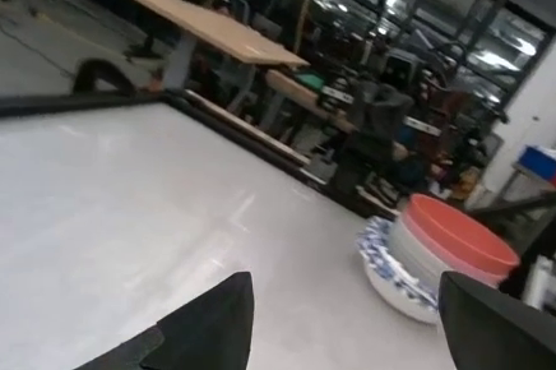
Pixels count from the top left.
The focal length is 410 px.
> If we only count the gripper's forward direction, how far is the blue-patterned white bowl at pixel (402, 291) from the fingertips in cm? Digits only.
32.2
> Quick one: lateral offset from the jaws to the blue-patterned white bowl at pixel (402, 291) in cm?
right 9.6
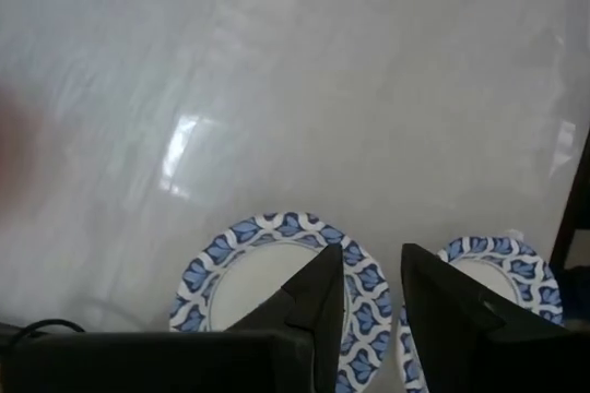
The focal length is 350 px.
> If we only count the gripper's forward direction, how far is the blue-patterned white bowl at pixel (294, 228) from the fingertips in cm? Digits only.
17.9
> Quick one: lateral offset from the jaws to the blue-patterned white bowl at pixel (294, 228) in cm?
left 5.0
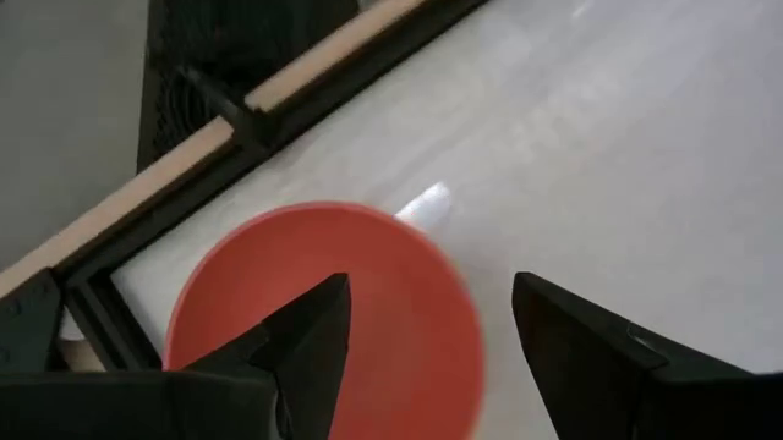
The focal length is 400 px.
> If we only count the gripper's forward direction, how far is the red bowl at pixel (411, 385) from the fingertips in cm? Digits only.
8.9
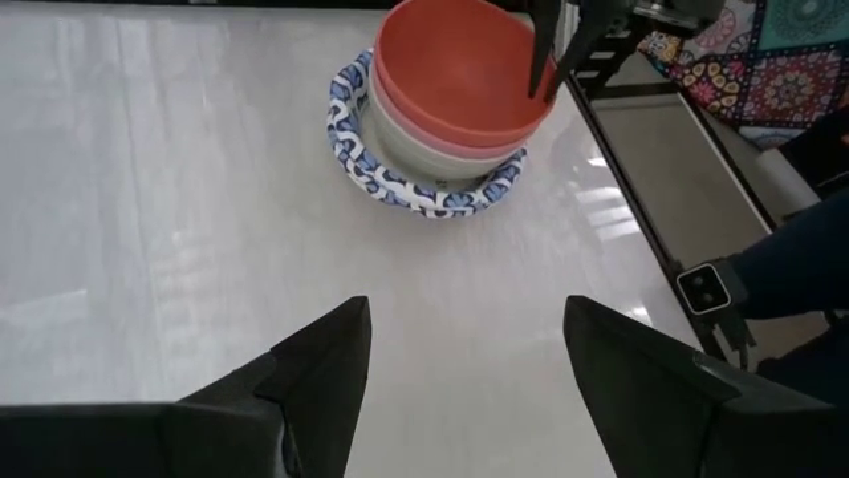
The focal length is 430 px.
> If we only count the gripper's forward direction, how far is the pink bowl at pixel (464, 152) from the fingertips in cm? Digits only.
24.1
